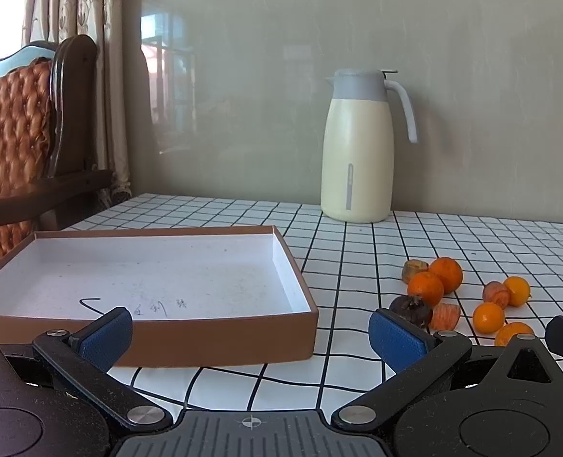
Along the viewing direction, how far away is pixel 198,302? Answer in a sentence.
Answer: Seen from the camera, pixel 198,302 lies at a depth of 36.0 centimeters.
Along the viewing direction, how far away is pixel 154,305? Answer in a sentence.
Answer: Seen from the camera, pixel 154,305 lies at a depth of 34.7 centimeters.
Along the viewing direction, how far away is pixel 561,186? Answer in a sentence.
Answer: Seen from the camera, pixel 561,186 lies at a depth of 64.1 centimeters.
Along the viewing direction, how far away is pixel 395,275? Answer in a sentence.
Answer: Seen from the camera, pixel 395,275 lies at a depth of 43.5 centimeters.
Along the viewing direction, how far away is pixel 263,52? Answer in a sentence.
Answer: Seen from the camera, pixel 263,52 lies at a depth of 70.6 centimeters.
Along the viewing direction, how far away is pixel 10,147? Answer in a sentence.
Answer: Seen from the camera, pixel 10,147 lies at a depth of 65.1 centimeters.
